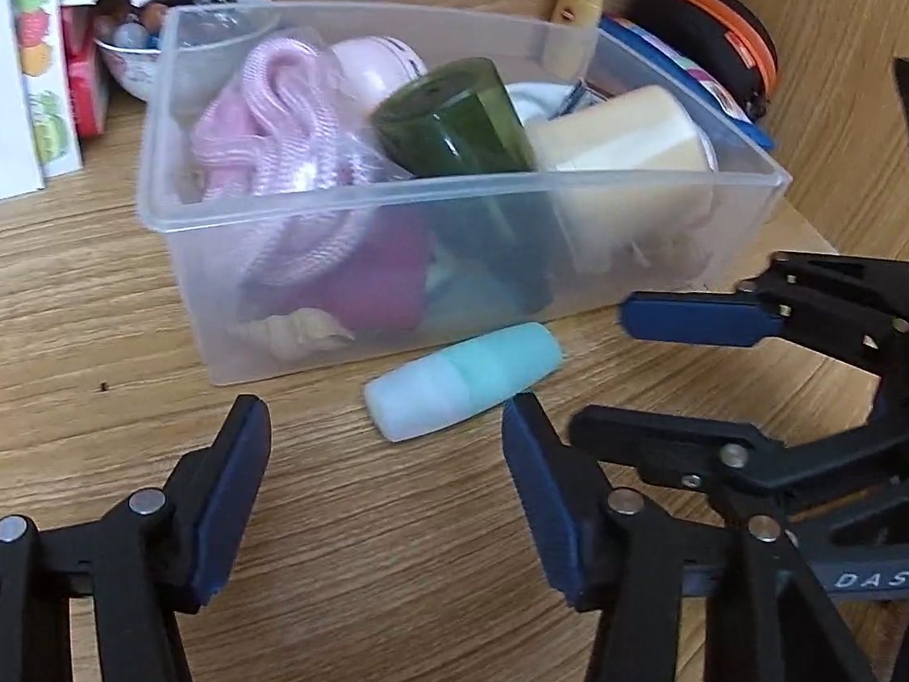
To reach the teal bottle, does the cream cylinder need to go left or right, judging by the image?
Left.
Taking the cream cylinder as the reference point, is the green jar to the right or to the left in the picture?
Left.
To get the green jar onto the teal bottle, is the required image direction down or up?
Down.
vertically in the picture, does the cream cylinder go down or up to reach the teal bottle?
Down.
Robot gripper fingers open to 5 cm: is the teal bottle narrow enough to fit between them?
Yes.
